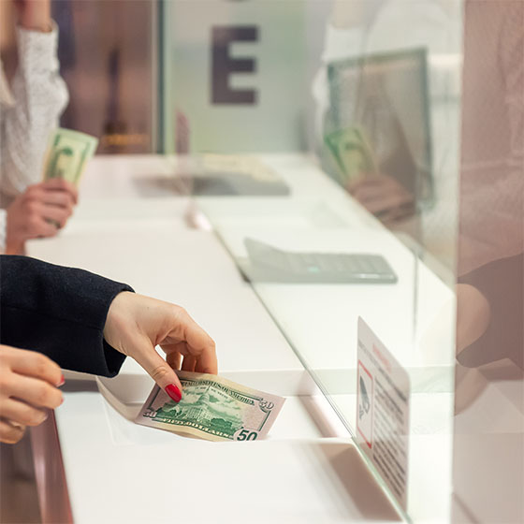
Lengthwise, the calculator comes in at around 0.18 metres.
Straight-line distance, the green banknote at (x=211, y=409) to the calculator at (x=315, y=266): 0.32 metres.
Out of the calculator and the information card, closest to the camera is the information card.
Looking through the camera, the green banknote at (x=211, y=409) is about 1.30 metres away.
